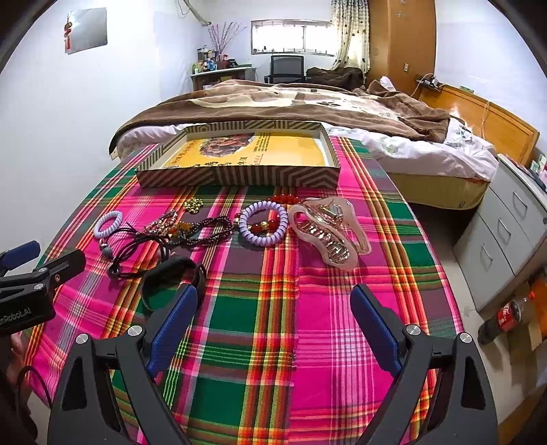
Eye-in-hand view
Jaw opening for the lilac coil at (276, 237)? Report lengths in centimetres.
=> 5.2
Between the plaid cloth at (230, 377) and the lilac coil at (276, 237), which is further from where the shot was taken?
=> lilac coil
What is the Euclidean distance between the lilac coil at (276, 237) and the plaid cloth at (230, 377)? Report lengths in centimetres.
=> 13.9
